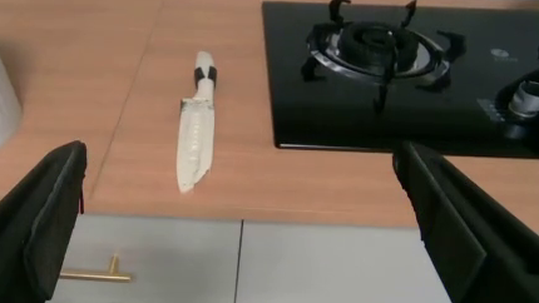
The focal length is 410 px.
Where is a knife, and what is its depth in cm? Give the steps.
Pixel: (196, 129)
Endpoints: (180, 121), (214, 123)
Span in the image = √((214 − 180)² + (123 − 121)²) = 34 px
Real span ≈ 4.1 cm
Distance = focal length × real span / span in the image = 410 × 4.1 / 34 = 49.4 cm
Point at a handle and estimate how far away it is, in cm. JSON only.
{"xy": [79, 274], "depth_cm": 52.1}
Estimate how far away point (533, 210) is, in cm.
43.0
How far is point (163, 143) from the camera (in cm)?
48.3
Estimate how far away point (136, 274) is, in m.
0.555
